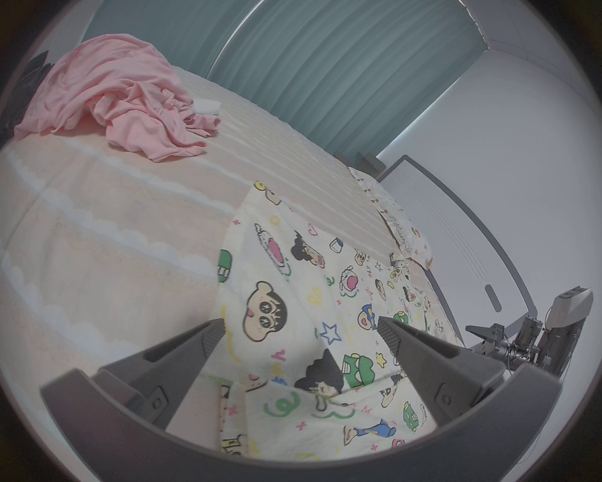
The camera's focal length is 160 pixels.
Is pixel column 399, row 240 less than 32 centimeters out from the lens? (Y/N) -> N
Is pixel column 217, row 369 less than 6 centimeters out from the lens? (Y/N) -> N
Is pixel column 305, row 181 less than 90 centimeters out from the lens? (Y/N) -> Y
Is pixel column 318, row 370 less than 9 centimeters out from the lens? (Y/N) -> N
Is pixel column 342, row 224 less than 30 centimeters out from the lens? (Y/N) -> N
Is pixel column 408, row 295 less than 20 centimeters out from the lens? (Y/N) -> N
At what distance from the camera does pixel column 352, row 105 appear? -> That's 109.0 centimeters.
